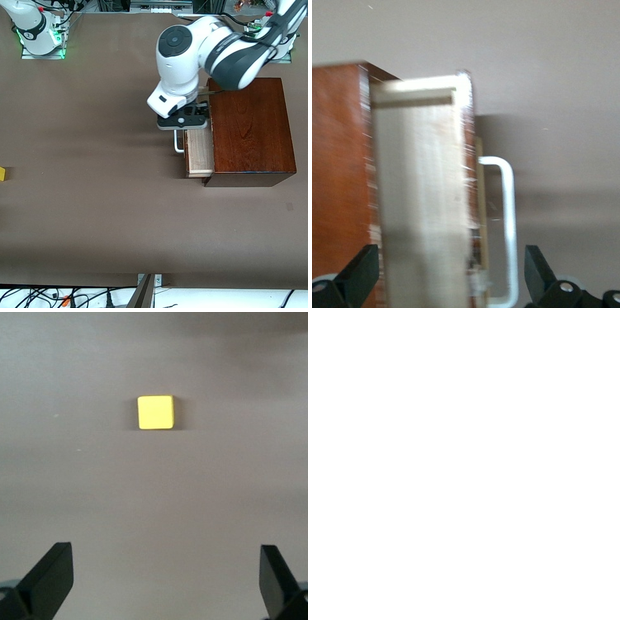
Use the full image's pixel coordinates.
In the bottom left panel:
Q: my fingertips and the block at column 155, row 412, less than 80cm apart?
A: yep
